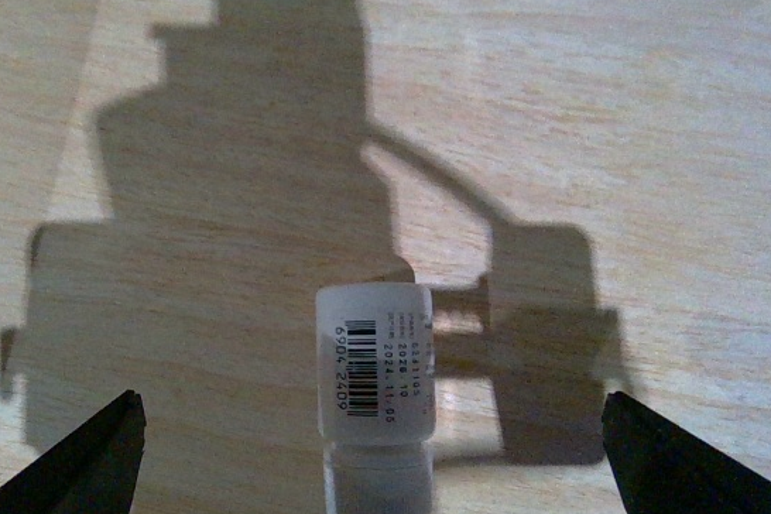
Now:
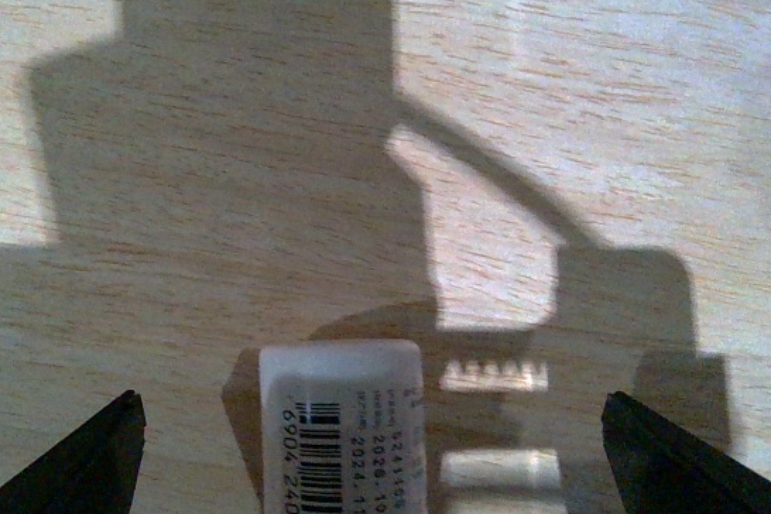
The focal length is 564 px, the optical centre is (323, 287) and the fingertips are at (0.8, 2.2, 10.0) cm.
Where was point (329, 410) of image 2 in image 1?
[368, 325]
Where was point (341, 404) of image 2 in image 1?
[377, 320]
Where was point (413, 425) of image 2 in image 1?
[426, 340]
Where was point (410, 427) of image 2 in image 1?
[424, 341]
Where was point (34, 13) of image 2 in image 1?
[144, 53]
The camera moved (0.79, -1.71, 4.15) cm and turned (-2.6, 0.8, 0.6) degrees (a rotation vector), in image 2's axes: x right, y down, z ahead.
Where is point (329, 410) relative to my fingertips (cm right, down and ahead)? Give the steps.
Same point in image 1: (368, 325)
Lens distortion: small
With the camera's turn undone = (368, 325) rotated by (2.6, -0.8, -0.6) degrees = (360, 299)
Parallax in y = 299 - 410 = -111 px
Pixels from centre = 299 - 287 = 12 px
Depth = (focal length * move down - pixels from centre * move ahead) / parallax = (564 * (-1.71) - 12 * 4.15) / (-111) = (-964.44 - 49.8) / (-111) = -1014.24 / (-111) = 9.1 cm
Right of the camera = (x - centre x) * depth / focal length = (329 - 323) * 9.1 / 564 = 0.1 cm
Down from the camera = (y - centre y) * depth / focal length = (410 - 287) * 9.1 / 564 = 2.0 cm
Offset = (right, down, depth) - fingertips = (0.1, 2.0, 9.1) - (0.8, 2.2, 10.0) = (-0.7, -0.2, -0.9) cm
Is that point where the fingertips would close? yes
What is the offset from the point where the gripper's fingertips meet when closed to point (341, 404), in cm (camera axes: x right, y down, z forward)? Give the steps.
Same point in image 1: (377, 320)
Lens distortion: small
With the camera's turn undone = (377, 320) rotated by (2.6, -0.8, -0.6) degrees = (369, 294)
Parallax in y = 294 - 404 = -110 px
Pixels from centre = 294 - 287 = 7 px
Depth = (focal length * move down - pixels from centre * move ahead) / parallax = (564 * (-1.71) - 7 * 4.15) / (-110) = (-964.44 - 29.05) / (-110) = -993.49 / (-110) = 9.0 cm
Right of the camera = (x - centre x) * depth / focal length = (341 - 323) * 9.0 / 564 = 0.3 cm
Down from the camera = (y - centre y) * depth / focal length = (404 - 287) * 9.0 / 564 = 1.9 cm
Offset = (right, down, depth) - fingertips = (0.3, 1.9, 9.0) - (0.8, 2.2, 10.0) = (-0.5, -0.3, -1.0) cm
Is that point where the fingertips would close? yes
